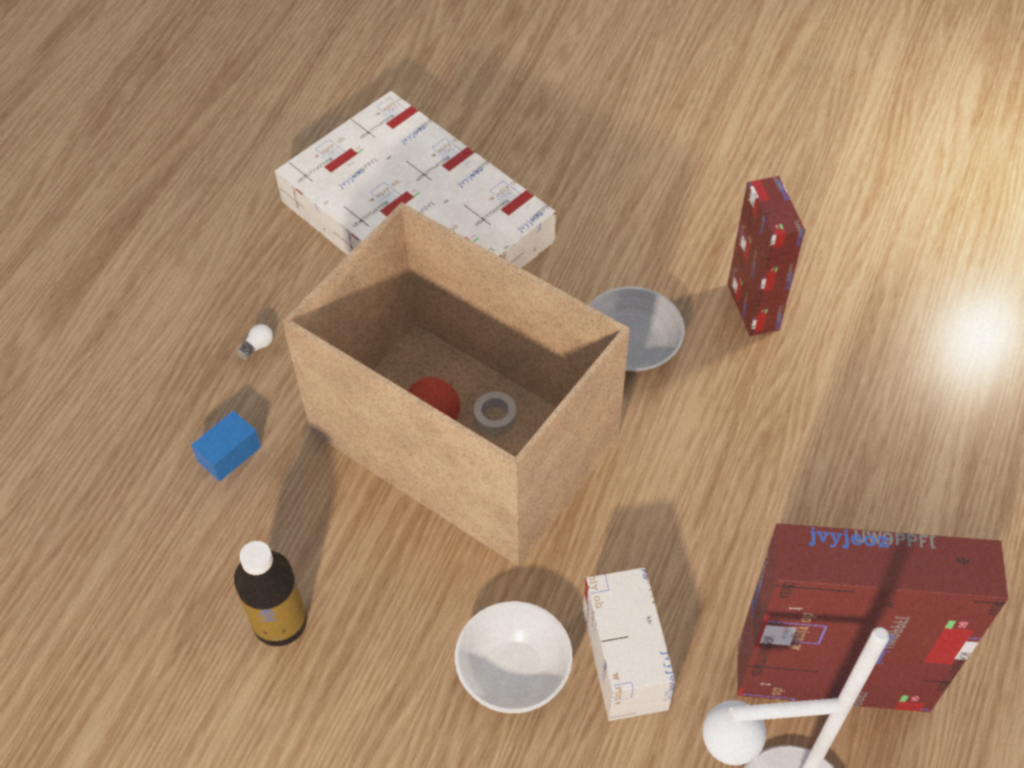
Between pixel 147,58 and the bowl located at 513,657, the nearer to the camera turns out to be the bowl located at 513,657.
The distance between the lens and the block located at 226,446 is 153 cm.
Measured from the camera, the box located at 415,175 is 173 cm away.
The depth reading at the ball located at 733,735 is 111 cm.
